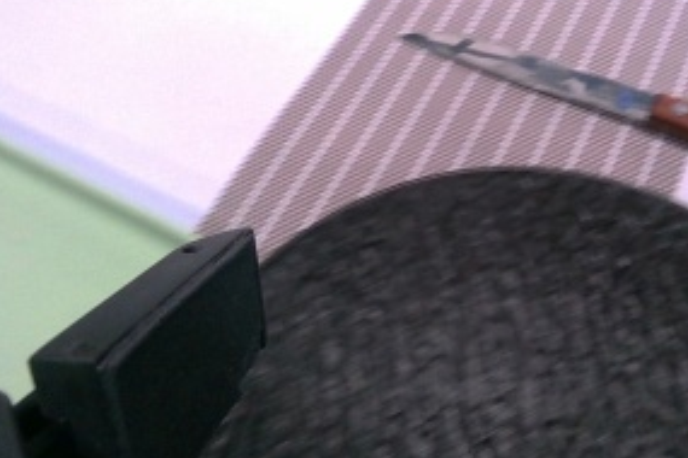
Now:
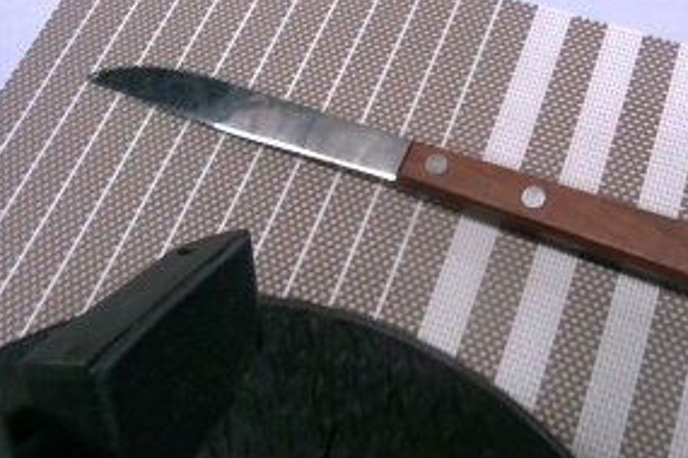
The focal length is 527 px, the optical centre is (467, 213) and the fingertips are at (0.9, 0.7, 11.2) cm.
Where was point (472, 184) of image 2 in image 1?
out of view
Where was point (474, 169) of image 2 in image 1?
out of view
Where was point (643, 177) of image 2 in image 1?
out of view
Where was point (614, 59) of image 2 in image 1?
out of view
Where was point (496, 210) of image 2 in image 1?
out of view
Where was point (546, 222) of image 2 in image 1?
out of view
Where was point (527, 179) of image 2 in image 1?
out of view
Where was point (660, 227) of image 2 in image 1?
out of view
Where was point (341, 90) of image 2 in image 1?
[593, 59]
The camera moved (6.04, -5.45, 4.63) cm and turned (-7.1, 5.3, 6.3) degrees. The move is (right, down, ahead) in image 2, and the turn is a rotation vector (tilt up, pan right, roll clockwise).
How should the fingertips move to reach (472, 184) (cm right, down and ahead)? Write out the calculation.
Same point in image 1: out of view, so can't triangulate
Estimated depth ≈ 13.6 cm
Right of the camera = (x - centre x) × depth / focal length = (472 - 467) × 13.6 / 527 = 0.1 cm
Down from the camera = (y - centre y) × depth / focal length = (184 - 213) × 13.6 / 527 = -0.7 cm
From the fingertips = (right, down, depth) - fingertips = (0.1, -0.7, 13.6) - (0.9, 0.7, 11.2) = (-0.8, -1.4, 2.4) cm
Would the fingertips close on that exact spot? no
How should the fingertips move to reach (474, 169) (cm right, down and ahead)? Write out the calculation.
Same point in image 1: out of view, so can't triangulate
Estimated depth ≈ 13.7 cm
Right of the camera = (x - centre x) × depth / focal length = (474 - 467) × 13.7 / 527 = 0.2 cm
Down from the camera = (y - centre y) × depth / focal length = (169 - 213) × 13.7 / 527 = -1.1 cm
From the fingertips = (right, down, depth) - fingertips = (0.2, -1.1, 13.7) - (0.9, 0.7, 11.2) = (-0.7, -1.8, 2.5) cm
Would the fingertips close on that exact spot? no
